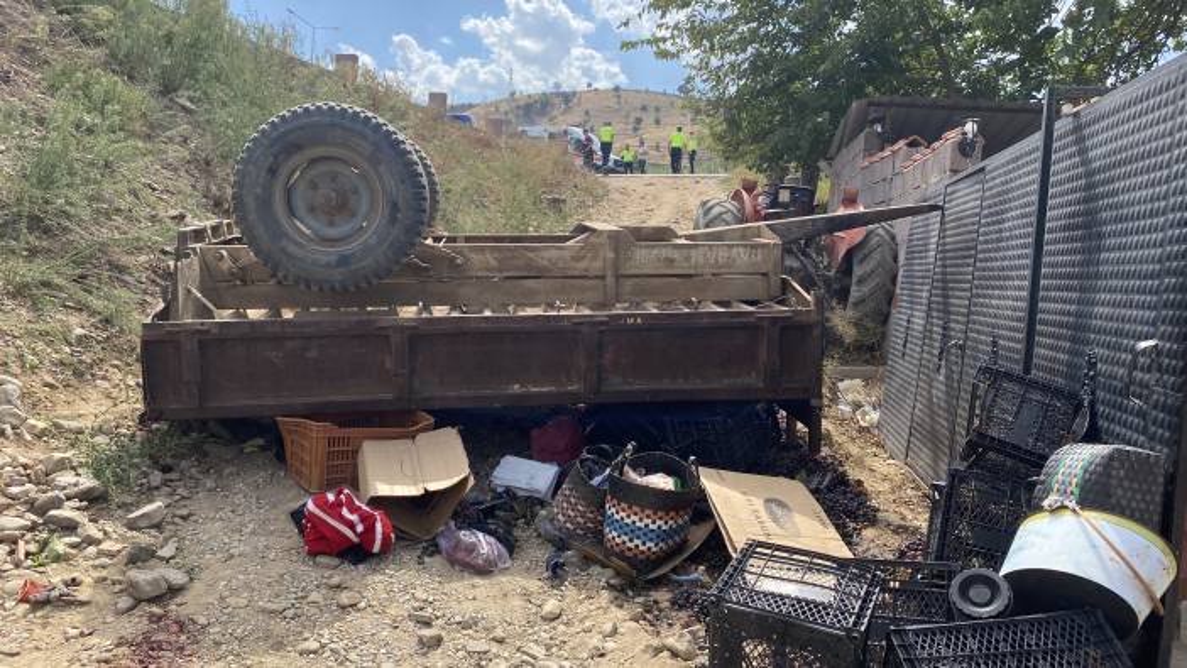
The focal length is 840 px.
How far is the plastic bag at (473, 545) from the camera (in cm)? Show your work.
Endpoints: (435, 537), (510, 563)
Actual size ~ 37.1 cm
Size in pixels = sqrt((510 - 435)**2 + (563 - 537)**2) = 79 px
Distance from the camera = focal length * actual size / size in pixels = 840 * 37.1 / 79 = 394.5 cm
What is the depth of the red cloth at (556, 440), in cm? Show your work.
Endpoints: (529, 440), (583, 440)
Actual size ~ 31.8 cm
Size in pixels = 583 - 529 = 54 px
Distance from the camera = focal length * actual size / size in pixels = 840 * 31.8 / 54 = 494.7 cm
